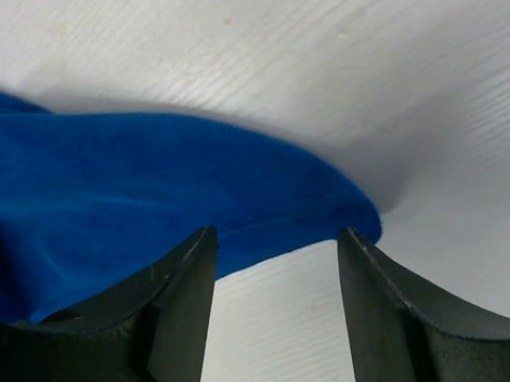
Sideways distance, fingertips to the blue towel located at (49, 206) in millimeters?
Left by 116 millimetres
How far in the gripper's pointing direction does the blue towel lie beyond the fingertips in millimeters?
48 millimetres
